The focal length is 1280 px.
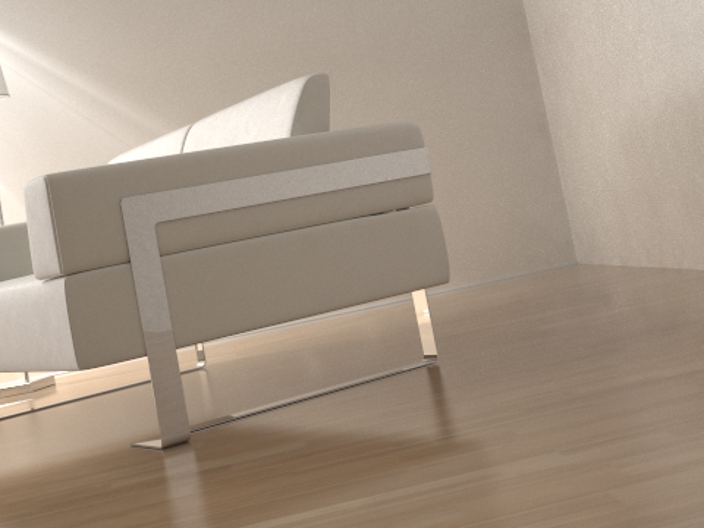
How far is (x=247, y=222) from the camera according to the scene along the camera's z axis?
2.78m

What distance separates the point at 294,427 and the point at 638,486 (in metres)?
1.15

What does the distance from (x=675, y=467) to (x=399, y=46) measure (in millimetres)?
4300

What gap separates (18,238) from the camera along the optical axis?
13.6ft

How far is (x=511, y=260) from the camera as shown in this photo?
573 cm

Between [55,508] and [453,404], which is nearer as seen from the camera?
[55,508]

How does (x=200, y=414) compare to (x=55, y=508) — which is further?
(x=200, y=414)

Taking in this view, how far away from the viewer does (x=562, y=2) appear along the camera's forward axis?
5069 millimetres

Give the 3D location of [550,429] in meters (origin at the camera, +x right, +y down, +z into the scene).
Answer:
(0.30, 0.25, 1.98)

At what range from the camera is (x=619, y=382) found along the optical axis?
227 centimetres

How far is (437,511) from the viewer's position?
63.5 inches

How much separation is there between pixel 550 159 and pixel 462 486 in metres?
4.16

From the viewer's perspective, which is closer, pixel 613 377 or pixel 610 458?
pixel 610 458

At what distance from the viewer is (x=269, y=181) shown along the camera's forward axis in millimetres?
2803

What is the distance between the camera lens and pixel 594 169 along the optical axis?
5140 millimetres

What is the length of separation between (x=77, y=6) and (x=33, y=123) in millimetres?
539

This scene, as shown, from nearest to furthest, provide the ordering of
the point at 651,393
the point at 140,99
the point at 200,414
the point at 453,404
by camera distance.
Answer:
the point at 651,393, the point at 453,404, the point at 200,414, the point at 140,99

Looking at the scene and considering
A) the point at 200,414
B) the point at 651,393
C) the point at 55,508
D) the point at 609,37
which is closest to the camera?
the point at 651,393

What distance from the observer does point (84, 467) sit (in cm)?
266

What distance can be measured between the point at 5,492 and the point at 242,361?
1.80 meters

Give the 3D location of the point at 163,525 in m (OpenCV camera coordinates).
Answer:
(-0.26, 0.36, 1.90)

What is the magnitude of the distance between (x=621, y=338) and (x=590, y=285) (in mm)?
1600

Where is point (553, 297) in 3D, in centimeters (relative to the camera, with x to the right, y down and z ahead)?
(67, 11, 428)
